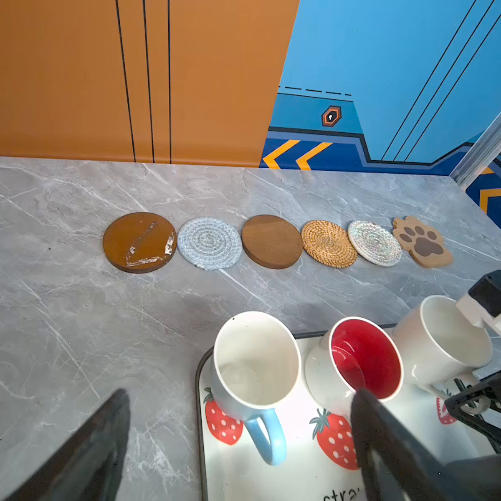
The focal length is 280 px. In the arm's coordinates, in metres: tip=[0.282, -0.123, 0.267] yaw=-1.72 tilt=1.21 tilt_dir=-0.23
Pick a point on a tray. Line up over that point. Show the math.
Tray: pixel (236, 475)
Going straight down, the gripper lands at: (189, 482)
Error right in the image ≈ 0.047 m
Error up in the image ≈ 0.004 m
Image right, in the arm's axes = (cos(yaw), sin(yaw)) = (cos(-1.72), sin(-1.72)) = (-0.149, -0.989)
Image up, in the arm's axes = (-sin(yaw), cos(yaw)) = (0.989, -0.149)
Move = error right × image right + error up × image up = 0.047 × (-0.149, -0.989) + 0.004 × (0.989, -0.149) = (-0.003, -0.047) m
New position = tip + move = (0.282, -0.123) + (-0.003, -0.047) = (0.279, -0.170) m
Distance to move = √((-0.003)² + (-0.047)²) = 0.047 m
Lined up already (within 0.02 m)? 0.047 ≥ 0.02, so no
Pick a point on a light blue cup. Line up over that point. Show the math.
Light blue cup: pixel (256, 368)
Going straight down, the gripper lands at: (189, 482)
Error right in the image ≈ 0.068 m
Error up in the image ≈ 0.099 m
Image right, in the arm's axes = (cos(yaw), sin(yaw)) = (cos(-1.72), sin(-1.72)) = (-0.149, -0.989)
Image up, in the arm's axes = (-sin(yaw), cos(yaw)) = (0.989, -0.149)
Move = error right × image right + error up × image up = 0.068 × (-0.149, -0.989) + 0.099 × (0.989, -0.149) = (0.088, -0.082) m
New position = tip + move = (0.282, -0.123) + (0.088, -0.082) = (0.370, -0.205) m
Distance to move = √(0.088² + (-0.082)²) = 0.120 m
Lined up already (within 0.02 m)? 0.120 ≥ 0.02, so no
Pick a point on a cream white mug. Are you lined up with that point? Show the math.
Cream white mug: pixel (439, 327)
Going straight down, the gripper lands at: (189, 482)
Error right in the image ≈ 0.301 m
Error up in the image ≈ 0.140 m
Image right, in the arm's axes = (cos(yaw), sin(yaw)) = (cos(-1.72), sin(-1.72)) = (-0.149, -0.989)
Image up, in the arm's axes = (-sin(yaw), cos(yaw)) = (0.989, -0.149)
Move = error right × image right + error up × image up = 0.301 × (-0.149, -0.989) + 0.140 × (0.989, -0.149) = (0.094, -0.319) m
New position = tip + move = (0.282, -0.123) + (0.094, -0.319) = (0.376, -0.442) m
Distance to move = √(0.094² + (-0.319)²) = 0.333 m
Lined up (within 0.02 m)? 0.333 ≥ 0.02, so no
